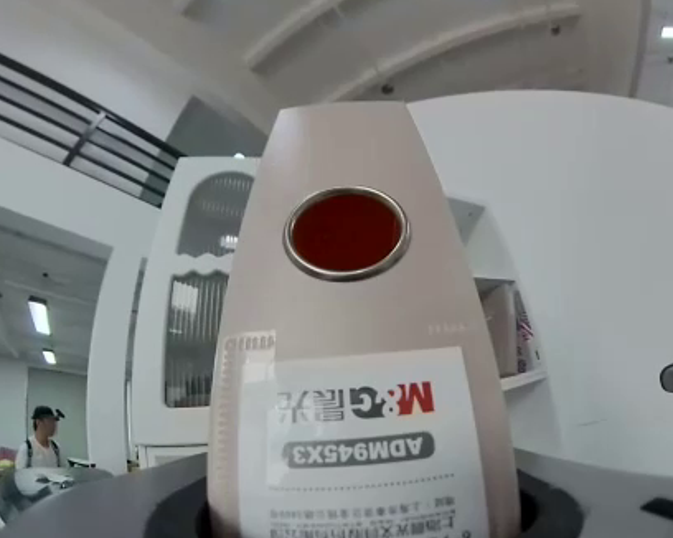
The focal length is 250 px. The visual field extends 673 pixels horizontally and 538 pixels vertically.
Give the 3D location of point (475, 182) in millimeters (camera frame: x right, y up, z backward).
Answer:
(683, 460, -1136)

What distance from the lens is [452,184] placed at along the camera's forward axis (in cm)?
120.6

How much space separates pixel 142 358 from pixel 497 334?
82.1cm

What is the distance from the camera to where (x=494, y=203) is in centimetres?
104.0

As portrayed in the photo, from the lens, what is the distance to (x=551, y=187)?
0.903 m

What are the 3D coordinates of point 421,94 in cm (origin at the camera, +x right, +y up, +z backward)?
(128.6, 289.4, -362.7)

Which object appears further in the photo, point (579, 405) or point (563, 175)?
point (563, 175)

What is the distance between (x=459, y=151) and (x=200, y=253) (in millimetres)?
1387

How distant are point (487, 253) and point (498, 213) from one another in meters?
0.350

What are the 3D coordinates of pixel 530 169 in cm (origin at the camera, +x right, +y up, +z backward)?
(91.9, 53.2, -99.8)

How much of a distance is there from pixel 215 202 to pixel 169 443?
48.4 centimetres

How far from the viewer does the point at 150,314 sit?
39.2 centimetres

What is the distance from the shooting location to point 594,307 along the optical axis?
63.1cm

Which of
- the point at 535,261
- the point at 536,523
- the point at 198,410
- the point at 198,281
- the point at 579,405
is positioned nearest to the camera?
the point at 536,523

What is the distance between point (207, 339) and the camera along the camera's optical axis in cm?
41.0

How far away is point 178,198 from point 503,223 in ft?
3.874

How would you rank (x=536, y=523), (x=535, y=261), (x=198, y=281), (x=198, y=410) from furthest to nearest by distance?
1. (x=535, y=261)
2. (x=198, y=281)
3. (x=198, y=410)
4. (x=536, y=523)

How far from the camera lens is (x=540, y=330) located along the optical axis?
28.57 inches

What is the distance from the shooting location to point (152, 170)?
6.784 feet

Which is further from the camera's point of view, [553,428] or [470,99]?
[470,99]

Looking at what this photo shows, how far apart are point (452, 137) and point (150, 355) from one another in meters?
1.671

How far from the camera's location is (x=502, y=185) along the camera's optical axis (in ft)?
3.441
